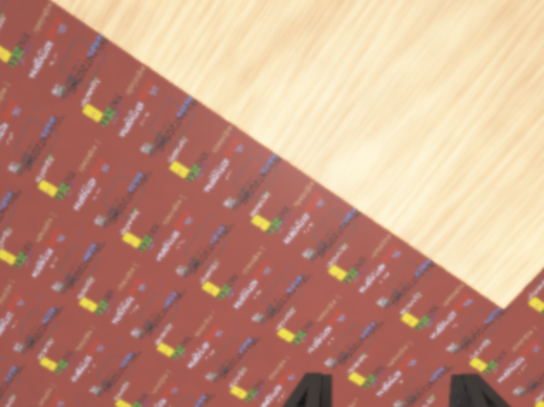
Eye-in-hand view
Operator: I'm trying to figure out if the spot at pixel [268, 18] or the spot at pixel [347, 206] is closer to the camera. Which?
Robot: The spot at pixel [268, 18]
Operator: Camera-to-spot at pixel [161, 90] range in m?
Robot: Approx. 1.22 m
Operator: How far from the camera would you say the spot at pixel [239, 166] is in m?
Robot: Approx. 1.26 m
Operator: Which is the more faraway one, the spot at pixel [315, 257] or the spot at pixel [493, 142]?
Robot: The spot at pixel [315, 257]
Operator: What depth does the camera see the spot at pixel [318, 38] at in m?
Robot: Approx. 0.34 m
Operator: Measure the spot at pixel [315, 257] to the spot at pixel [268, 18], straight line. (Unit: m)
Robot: Approx. 1.01 m
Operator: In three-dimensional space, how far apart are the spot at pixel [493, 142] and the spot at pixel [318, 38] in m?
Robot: Approx. 0.12 m
